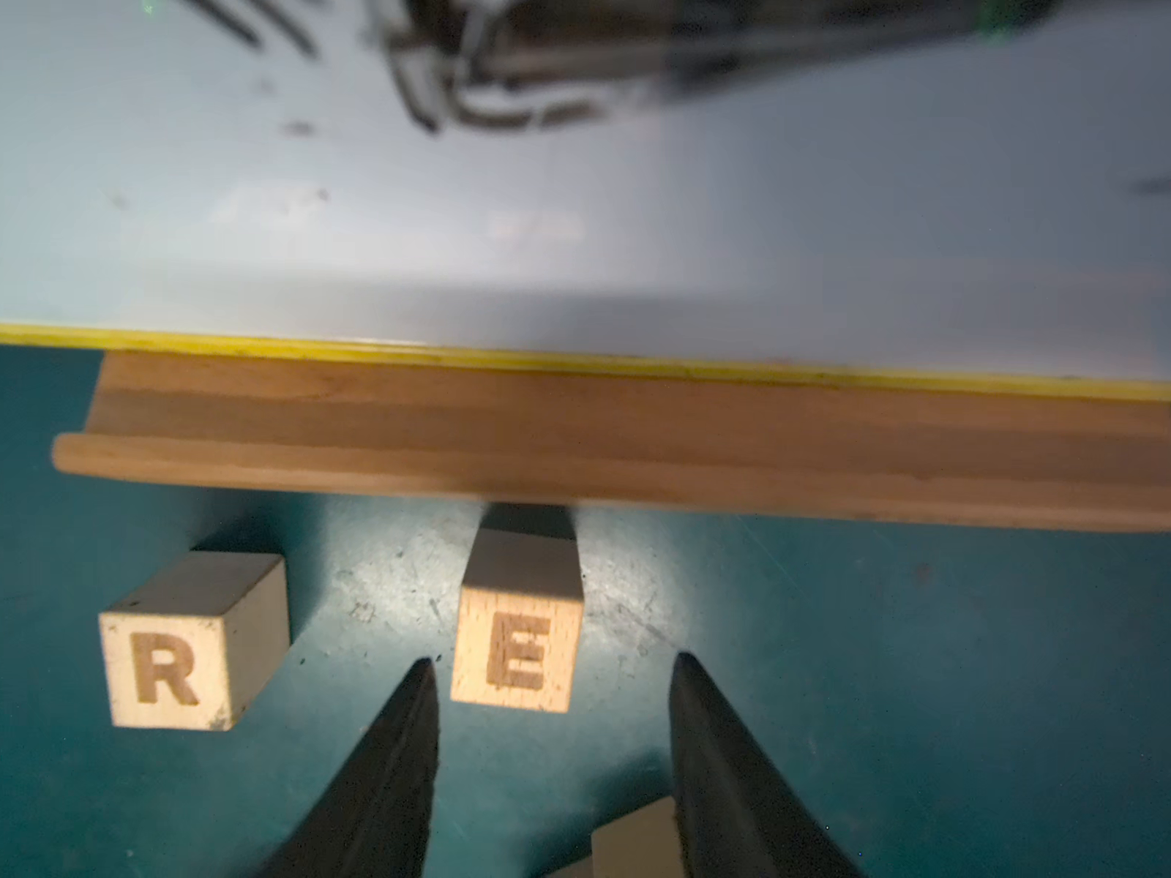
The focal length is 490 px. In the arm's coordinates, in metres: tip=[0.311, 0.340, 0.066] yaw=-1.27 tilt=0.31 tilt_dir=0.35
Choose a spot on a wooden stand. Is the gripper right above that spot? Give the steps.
Wooden stand: at (286, 425)
Going straight down, the gripper lands at: (562, 638)
Offset right in the picture ≈ -0.048 m
Offset up in the picture ≈ 0.052 m
Picture right, in the arm's axes = (cos(yaw), sin(yaw)) = (cos(-1.27), sin(-1.27)) = (0.296, -0.955)
Picture up, in the arm's axes = (-sin(yaw), cos(yaw)) = (0.955, 0.296)
Move = offset right * picture right + offset up * picture up = -0.048 * (0.296, -0.955) + 0.052 * (0.955, 0.296) = (0.035, 0.061) m
Goal = tip + move = (0.311, 0.340) + (0.035, 0.061) = (0.346, 0.401) m
Length of the move = sqrt(0.035^2 + 0.061^2) = 0.070 m
Lined up (within 0.02 m)? 0.070 >= 0.02, so no
